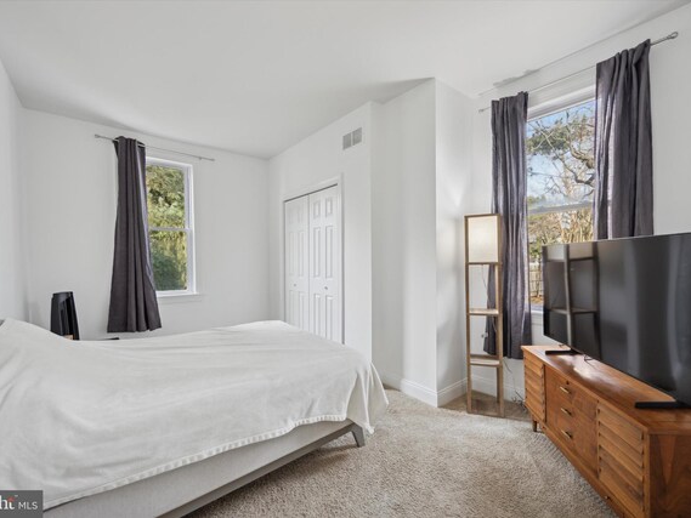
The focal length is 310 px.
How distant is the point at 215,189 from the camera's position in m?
4.21

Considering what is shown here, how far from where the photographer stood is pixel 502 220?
260 centimetres

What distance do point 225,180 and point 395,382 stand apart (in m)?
3.42

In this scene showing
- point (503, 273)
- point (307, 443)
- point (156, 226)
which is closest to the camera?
point (307, 443)

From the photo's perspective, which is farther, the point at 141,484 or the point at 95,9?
the point at 95,9

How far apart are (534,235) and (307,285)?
8.32ft

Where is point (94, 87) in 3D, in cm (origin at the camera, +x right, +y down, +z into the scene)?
(-217, -148, 268)

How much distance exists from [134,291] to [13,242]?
108cm

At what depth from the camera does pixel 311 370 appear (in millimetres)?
1738

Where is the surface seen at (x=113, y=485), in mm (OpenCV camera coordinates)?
(-841, 824, 1124)

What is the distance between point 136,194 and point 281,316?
231 cm

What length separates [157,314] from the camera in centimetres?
358

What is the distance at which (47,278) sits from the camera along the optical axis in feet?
10.3

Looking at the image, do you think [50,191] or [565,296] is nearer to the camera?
[565,296]

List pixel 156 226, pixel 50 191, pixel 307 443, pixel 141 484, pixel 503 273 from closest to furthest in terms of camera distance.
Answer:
pixel 141 484 < pixel 307 443 < pixel 503 273 < pixel 50 191 < pixel 156 226

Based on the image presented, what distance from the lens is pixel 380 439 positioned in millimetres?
2106

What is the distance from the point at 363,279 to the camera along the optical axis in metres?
3.10

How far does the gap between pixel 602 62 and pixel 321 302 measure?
3214 millimetres

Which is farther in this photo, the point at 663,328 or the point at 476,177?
the point at 476,177

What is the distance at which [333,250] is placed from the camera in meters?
3.52

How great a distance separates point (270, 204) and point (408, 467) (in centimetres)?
384

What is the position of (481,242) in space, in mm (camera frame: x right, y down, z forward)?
(1126, -140, 2542)

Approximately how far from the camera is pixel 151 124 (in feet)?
11.1
